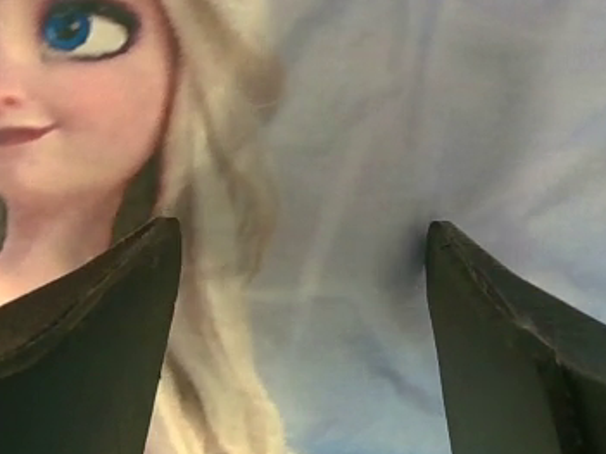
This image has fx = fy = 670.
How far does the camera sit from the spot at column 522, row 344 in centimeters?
8.3 cm.
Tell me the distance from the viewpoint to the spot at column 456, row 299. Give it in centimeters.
11.8 cm.
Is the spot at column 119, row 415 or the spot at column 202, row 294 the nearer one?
The spot at column 119, row 415.
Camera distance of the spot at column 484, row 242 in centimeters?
15.6 cm.
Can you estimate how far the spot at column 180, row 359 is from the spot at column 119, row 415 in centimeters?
5.2 cm.
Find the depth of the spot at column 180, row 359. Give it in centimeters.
16.5 cm.
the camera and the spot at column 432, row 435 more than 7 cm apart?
Yes.
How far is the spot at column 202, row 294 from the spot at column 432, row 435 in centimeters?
6.7 cm.
